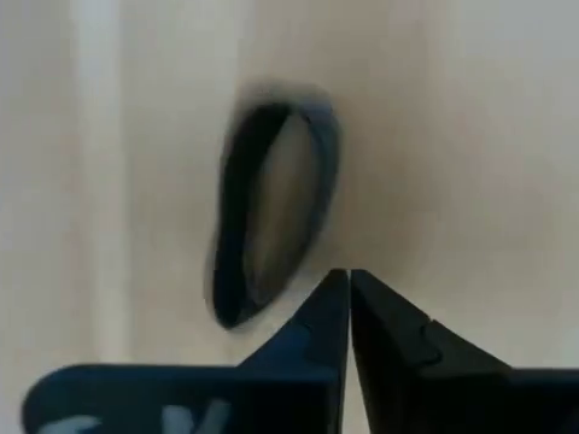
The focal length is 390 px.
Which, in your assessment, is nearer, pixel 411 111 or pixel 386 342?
pixel 386 342

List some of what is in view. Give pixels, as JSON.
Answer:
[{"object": "dark band", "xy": [269, 217]}]

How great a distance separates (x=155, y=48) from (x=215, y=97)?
0.066ft

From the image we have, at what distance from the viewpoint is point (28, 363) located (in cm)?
13.8

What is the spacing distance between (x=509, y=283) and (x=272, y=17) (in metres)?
0.093

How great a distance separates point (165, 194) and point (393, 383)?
7.9 centimetres

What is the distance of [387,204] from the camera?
103mm

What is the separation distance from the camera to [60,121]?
0.376 feet

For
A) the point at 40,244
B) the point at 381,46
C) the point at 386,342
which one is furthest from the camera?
the point at 40,244

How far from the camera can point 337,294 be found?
87 mm

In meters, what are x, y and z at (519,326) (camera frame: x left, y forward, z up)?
(-0.064, 0.104, -0.030)

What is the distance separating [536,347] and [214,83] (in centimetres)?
11.4

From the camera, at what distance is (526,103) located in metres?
0.091

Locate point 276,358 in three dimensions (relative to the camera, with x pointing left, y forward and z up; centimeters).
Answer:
(0.2, 6.0, -2.2)

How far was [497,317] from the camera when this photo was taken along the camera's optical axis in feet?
0.342

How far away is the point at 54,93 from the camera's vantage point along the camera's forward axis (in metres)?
0.113

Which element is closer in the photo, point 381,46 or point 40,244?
point 381,46

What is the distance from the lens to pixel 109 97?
0.362ft
